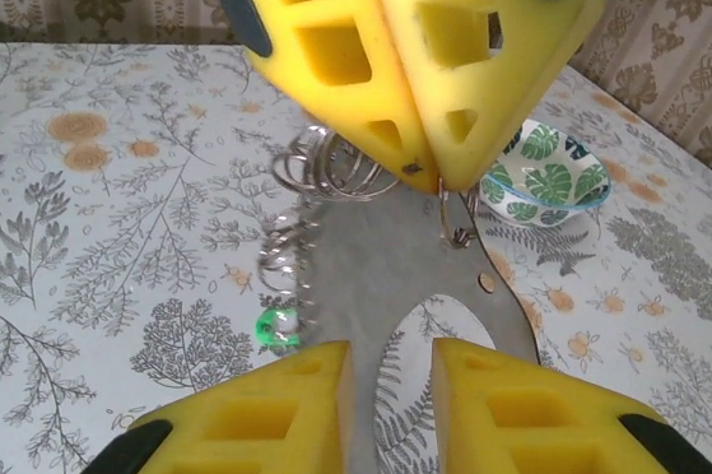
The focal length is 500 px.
the green-headed key at x=278, y=329 forward offset from the gripper tips along the approach axis: 15.1 cm
gripper approach distance the leaf-patterned bowl at x=543, y=173: 33.3 cm
TCP lateral offset to the green-headed key at x=278, y=329: Left: 6.2 cm
the leaf-patterned bowl at x=543, y=173 left-right relation to gripper: Right
